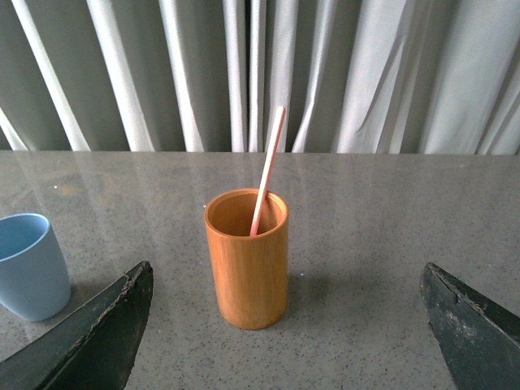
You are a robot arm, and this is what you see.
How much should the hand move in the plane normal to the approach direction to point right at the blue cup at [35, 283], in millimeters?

left 236 mm, down 168 mm

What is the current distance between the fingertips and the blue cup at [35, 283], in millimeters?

roughly 330 mm

